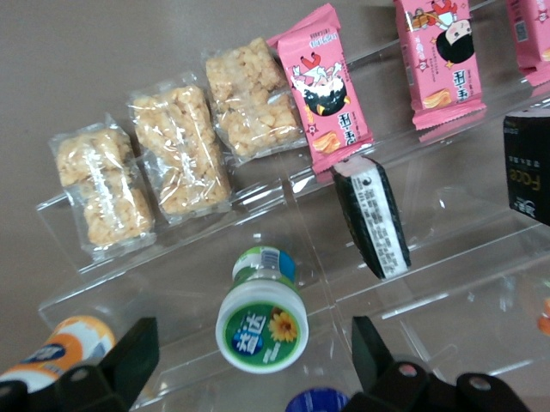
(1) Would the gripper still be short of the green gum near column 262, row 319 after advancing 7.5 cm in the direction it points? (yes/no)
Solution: no
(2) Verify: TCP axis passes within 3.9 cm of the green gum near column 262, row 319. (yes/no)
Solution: yes
